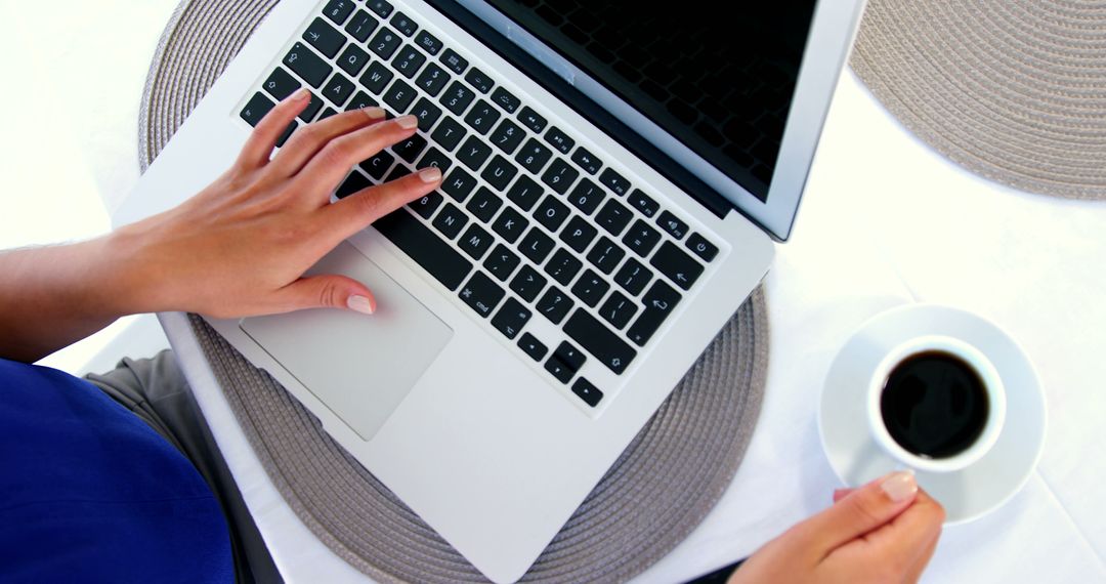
The laptop trackpad less wide than 6 cm?
(a) No
(b) Yes
-> a
How wide does the white coffee cup measure?
(a) 3.1 cm
(b) 11.5 cm
(c) 4.8 cm
(d) 7.4 cm
-> d
I'm wondering how far the white coffee cup at (987, 388) is from the white saucer at (949, 486).
(a) 9.7 cm
(b) 5.9 cm
-> b
would the white saucer be more than 20 cm across
(a) Yes
(b) No
-> b
